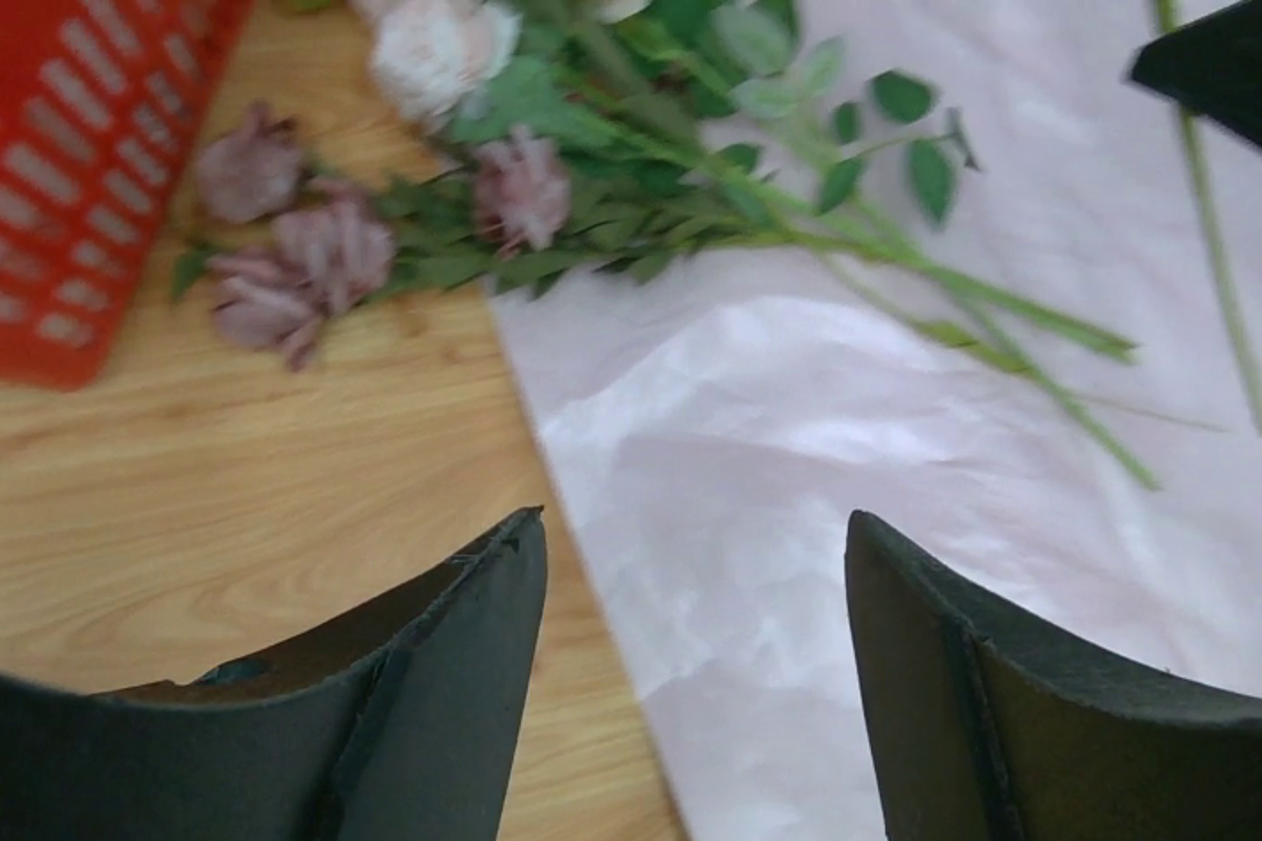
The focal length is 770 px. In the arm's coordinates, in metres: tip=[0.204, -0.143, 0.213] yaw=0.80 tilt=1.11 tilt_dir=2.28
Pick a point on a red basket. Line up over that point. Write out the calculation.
Red basket: pixel (75, 80)
Going straight down, the gripper lands at: (604, 564)
Gap right in the image ≈ -0.184 m
Gap up in the image ≈ 0.146 m
Image right, in the arm's axes = (cos(yaw), sin(yaw)) = (cos(0.80), sin(0.80)) = (0.697, 0.717)
Image up, in the arm's axes = (-sin(yaw), cos(yaw)) = (-0.717, 0.697)
Move = gap right * image right + gap up * image up = -0.184 * (0.697, 0.717) + 0.146 * (-0.717, 0.697) = (-0.233, -0.030) m
Target = tip + move = (0.204, -0.143) + (-0.233, -0.030) = (-0.029, -0.173) m
Length of the move = sqrt((-0.233)^2 + (-0.030)^2) = 0.235 m
Already lined up (within 0.02 m)? 0.235 >= 0.02, so no
